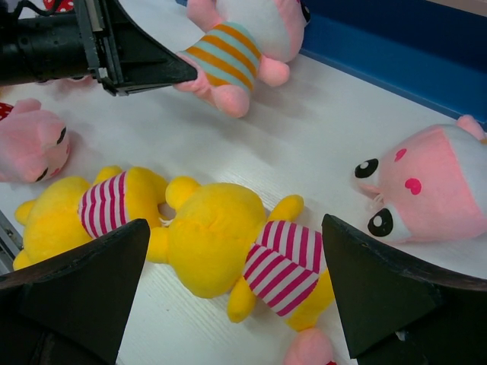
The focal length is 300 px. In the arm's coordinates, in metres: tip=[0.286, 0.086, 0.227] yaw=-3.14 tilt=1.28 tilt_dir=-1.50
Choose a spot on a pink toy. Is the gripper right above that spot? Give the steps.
Pink toy: pixel (428, 185)
Going straight down, the gripper lands at: (273, 261)
Gap right in the picture ≈ 0.135 m
Gap up in the picture ≈ 0.056 m
Picture right, in the arm's axes = (cos(yaw), sin(yaw)) = (cos(-3.14), sin(-3.14)) = (-1.000, -0.002)
Picture up, in the arm's axes = (-sin(yaw), cos(yaw)) = (0.002, -1.000)
Move = gap right · picture right + gap up · picture up = 0.135 · (-1.000, -0.002) + 0.056 · (0.002, -1.000) = (-0.135, -0.056) m
Goal = tip + move = (0.286, 0.086) + (-0.135, -0.056) = (0.151, 0.030) m
Distance to move = √((-0.135)² + (-0.056)²) = 0.146 m
Lined up (within 0.02 m)? 0.146 ≥ 0.02, so no
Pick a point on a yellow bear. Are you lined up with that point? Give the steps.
Yellow bear: pixel (222, 246)
Going straight down, the gripper lands at: (273, 261)
Gap right in the picture ≈ -0.046 m
Gap up in the picture ≈ 0.015 m
Picture right, in the arm's axes = (cos(yaw), sin(yaw)) = (cos(-3.14), sin(-3.14)) = (-1.000, -0.002)
Picture up, in the arm's axes = (-sin(yaw), cos(yaw)) = (0.002, -1.000)
Move = gap right · picture right + gap up · picture up = -0.046 · (-1.000, -0.002) + 0.015 · (0.002, -1.000) = (0.046, -0.015) m
Goal = tip + move = (0.286, 0.086) + (0.046, -0.015) = (0.332, 0.071) m
Distance to move = √(0.046² + (-0.015)²) = 0.048 m
Lined up (within 0.02 m)? 0.048 ≥ 0.02, so no
